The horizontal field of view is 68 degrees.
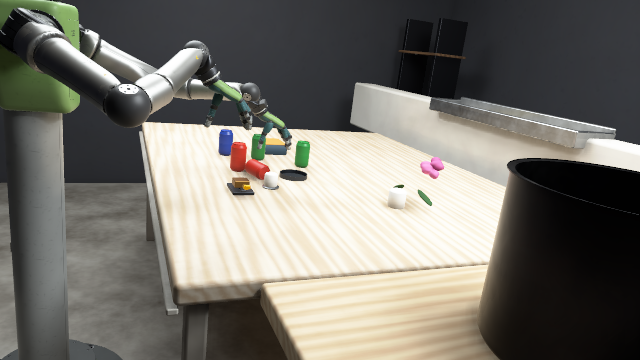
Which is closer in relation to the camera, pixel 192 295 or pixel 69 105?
pixel 192 295

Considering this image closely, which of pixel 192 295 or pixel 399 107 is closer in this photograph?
pixel 192 295

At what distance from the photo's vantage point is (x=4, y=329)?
6.572 ft

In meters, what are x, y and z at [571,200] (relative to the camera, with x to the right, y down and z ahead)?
(0.420, 0.034, 0.789)

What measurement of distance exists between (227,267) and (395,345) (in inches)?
17.76

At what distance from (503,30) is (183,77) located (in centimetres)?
367.0

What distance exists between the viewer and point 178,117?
13.349 feet

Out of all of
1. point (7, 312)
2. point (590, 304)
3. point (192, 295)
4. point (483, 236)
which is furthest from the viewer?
point (7, 312)

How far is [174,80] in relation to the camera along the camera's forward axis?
3.730ft

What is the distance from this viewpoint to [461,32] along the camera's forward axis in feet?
13.033

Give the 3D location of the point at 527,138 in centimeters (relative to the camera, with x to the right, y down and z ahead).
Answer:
(104.2, -20.8, 237.4)

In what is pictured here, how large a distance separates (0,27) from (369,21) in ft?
12.064

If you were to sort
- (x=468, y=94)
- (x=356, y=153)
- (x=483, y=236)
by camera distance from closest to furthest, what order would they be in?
(x=483, y=236), (x=356, y=153), (x=468, y=94)

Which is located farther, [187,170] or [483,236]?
[187,170]

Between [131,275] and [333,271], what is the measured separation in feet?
5.701

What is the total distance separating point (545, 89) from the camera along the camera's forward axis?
370.4cm

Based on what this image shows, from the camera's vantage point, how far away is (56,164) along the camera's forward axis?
4.650 ft

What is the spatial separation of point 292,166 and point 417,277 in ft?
3.556

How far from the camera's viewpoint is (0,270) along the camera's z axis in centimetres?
245.6

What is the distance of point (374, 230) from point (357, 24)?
10.912 ft

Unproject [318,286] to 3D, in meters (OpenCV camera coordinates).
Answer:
(-0.004, 0.257, 1.142)

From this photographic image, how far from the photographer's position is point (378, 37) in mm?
4540

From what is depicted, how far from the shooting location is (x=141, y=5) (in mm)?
3719
